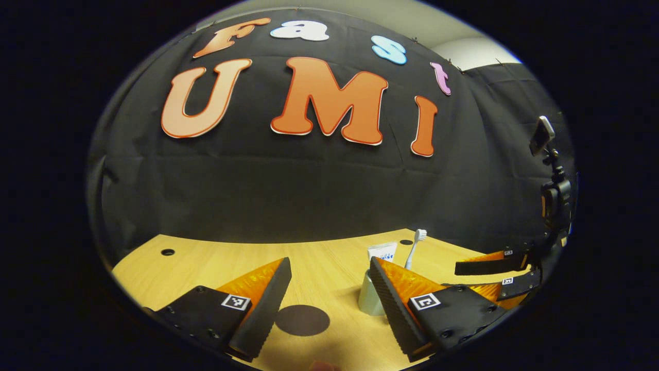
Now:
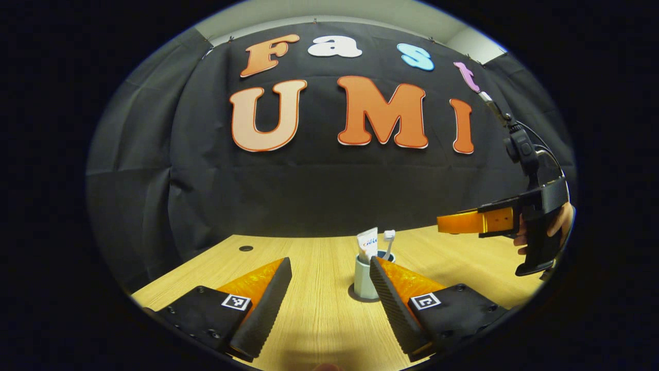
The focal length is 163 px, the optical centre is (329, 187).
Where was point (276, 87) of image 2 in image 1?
[218, 67]
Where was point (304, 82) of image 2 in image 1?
[248, 61]
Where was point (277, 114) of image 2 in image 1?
[209, 95]
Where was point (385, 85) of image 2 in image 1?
[343, 71]
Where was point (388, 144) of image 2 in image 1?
[334, 136]
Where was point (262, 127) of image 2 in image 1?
[191, 109]
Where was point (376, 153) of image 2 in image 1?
[318, 147]
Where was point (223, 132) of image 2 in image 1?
[156, 116]
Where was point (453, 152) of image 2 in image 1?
[410, 153]
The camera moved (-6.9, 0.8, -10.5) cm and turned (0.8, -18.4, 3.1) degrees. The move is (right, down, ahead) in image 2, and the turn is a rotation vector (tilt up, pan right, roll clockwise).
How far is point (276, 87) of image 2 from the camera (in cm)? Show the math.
In image 1: (218, 67)
Lens distortion: too large to triangulate
Depth ≈ 51.1 cm
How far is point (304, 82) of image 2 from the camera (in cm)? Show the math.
In image 1: (248, 61)
Lens distortion: too large to triangulate
Depth ≈ 50.9 cm
